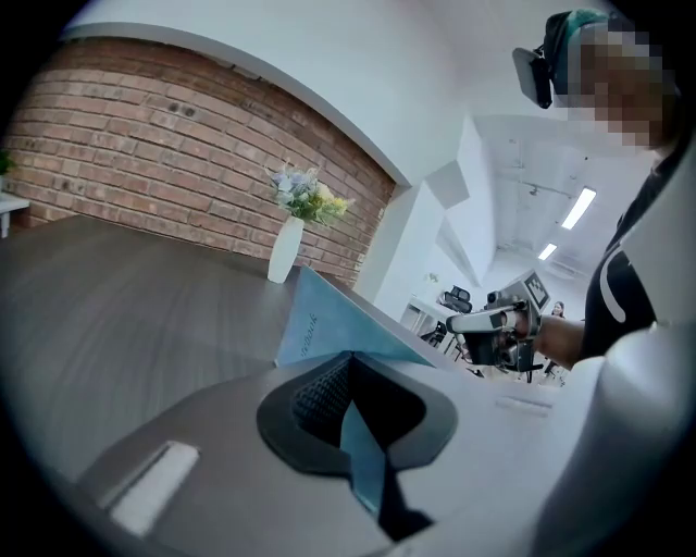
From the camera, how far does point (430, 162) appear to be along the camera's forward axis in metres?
0.77

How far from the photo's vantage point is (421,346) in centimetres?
44.6

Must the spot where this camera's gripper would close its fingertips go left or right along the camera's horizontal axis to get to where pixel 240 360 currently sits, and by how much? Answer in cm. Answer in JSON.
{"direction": "left", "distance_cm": 15.4}

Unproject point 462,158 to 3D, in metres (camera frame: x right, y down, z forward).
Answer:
(0.633, -0.656, 0.696)

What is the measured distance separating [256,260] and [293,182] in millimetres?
353

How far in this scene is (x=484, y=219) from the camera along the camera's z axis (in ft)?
6.79

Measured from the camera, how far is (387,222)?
945mm

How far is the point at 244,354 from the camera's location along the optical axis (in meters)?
0.19

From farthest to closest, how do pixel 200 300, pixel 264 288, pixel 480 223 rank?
1. pixel 480 223
2. pixel 264 288
3. pixel 200 300

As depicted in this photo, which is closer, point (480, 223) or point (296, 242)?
point (296, 242)

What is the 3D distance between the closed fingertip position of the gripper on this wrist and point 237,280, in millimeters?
408

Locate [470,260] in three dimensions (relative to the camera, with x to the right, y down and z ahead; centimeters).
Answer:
(184.3, -22.3, 217.8)

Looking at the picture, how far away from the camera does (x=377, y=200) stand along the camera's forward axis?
35.89 inches

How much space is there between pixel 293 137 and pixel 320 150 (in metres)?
0.13

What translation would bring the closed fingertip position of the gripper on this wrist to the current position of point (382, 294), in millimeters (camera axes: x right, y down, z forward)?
(181, 59, 831)

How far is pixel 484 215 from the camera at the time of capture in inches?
80.41

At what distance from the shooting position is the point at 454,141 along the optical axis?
26.12 inches

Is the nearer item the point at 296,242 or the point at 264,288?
the point at 264,288

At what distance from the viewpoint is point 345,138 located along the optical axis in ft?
2.12

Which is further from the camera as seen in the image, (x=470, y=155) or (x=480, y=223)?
(x=480, y=223)

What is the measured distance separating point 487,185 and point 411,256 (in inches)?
85.69

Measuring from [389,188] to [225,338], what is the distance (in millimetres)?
1058

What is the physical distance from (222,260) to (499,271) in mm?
6193

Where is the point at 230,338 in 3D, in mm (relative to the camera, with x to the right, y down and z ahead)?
(-180, 96, 205)

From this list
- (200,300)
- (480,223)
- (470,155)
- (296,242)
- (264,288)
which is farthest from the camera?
(480,223)

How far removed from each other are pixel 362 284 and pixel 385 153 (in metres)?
0.72

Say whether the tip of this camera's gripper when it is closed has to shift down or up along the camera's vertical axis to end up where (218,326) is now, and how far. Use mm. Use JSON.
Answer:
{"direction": "down", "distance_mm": 29}
